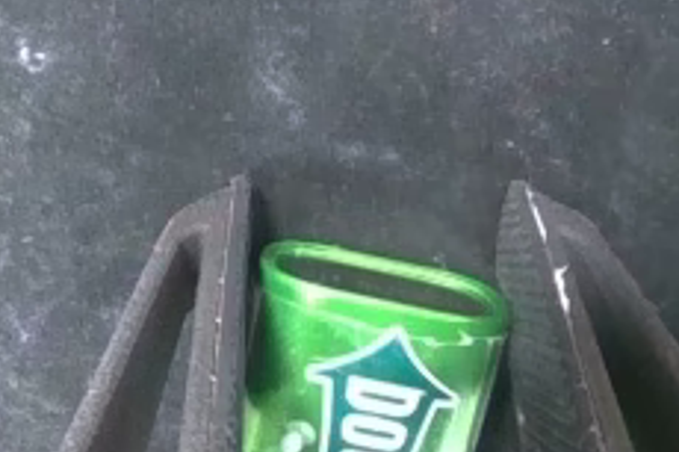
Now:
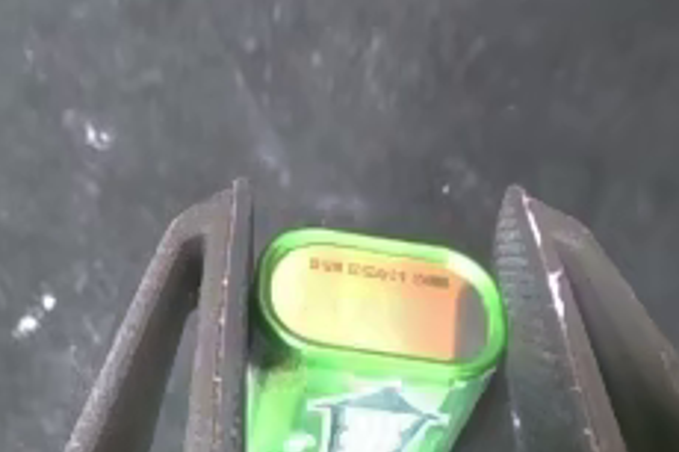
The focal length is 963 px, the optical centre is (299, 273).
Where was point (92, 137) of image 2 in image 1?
[26, 53]
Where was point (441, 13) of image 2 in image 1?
out of view
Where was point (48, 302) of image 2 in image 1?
out of view
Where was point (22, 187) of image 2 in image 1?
out of view
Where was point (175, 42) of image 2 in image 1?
out of view
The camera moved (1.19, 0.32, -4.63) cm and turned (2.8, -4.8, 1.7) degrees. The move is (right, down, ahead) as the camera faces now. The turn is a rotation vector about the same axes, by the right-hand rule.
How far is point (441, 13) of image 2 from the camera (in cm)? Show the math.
Same point in image 1: out of view, so can't triangulate
Depth by eye ≈ 15.6 cm
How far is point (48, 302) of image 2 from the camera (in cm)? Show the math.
Same point in image 1: out of view, so can't triangulate
Depth by eye ≈ 17.5 cm
